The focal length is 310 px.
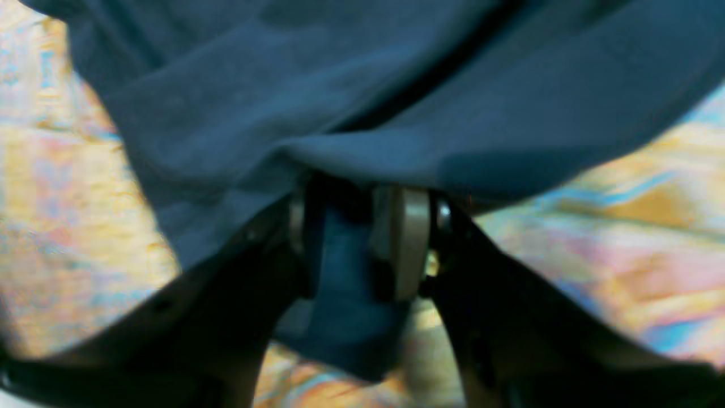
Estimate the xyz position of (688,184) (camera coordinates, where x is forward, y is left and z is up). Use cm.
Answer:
(8.4, -8.9, 0.6)

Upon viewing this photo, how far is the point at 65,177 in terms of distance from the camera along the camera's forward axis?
0.228m

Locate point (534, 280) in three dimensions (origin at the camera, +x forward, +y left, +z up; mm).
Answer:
(65, -35, -16)

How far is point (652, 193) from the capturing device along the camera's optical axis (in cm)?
8.9

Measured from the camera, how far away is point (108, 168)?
200 mm

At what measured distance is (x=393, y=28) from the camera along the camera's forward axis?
0.355 feet

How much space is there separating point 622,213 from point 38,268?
42.9 cm

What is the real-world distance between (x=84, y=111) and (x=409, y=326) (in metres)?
0.244

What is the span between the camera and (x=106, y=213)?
212mm

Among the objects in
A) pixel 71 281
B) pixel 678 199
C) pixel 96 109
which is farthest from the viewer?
pixel 71 281

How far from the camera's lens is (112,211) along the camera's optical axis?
0.207 meters

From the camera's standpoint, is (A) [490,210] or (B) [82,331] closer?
(A) [490,210]

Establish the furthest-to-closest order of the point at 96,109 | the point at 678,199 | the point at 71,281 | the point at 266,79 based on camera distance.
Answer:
the point at 71,281 → the point at 96,109 → the point at 266,79 → the point at 678,199

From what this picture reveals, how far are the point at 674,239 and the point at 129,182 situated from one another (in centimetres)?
26.1

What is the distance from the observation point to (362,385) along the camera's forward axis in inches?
5.71

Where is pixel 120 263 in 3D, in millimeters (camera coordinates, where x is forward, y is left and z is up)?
(216, 175, -40)

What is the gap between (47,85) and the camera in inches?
8.38

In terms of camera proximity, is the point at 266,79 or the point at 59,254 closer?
the point at 266,79

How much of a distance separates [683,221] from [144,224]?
0.255m

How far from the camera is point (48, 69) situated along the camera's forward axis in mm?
209

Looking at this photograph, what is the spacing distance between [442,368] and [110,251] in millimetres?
238

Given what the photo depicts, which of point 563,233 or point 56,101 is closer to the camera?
point 563,233

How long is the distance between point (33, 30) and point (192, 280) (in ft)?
0.919
